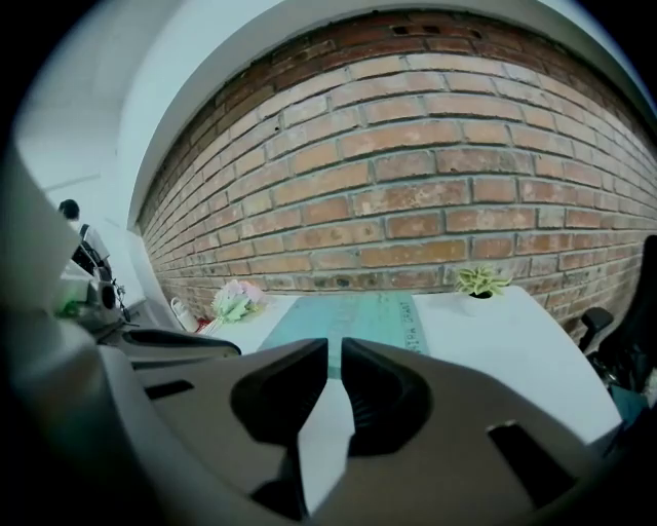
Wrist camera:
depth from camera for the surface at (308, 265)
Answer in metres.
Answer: 0.395 metres
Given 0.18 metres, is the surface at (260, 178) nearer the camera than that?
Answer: No
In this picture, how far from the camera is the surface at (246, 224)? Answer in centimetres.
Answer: 41.2 centimetres
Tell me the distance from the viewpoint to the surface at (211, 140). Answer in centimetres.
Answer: 34.6 centimetres
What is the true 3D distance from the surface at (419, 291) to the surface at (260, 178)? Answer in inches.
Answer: 18.9 inches
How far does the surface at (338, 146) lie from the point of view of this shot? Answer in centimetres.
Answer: 27.2 centimetres
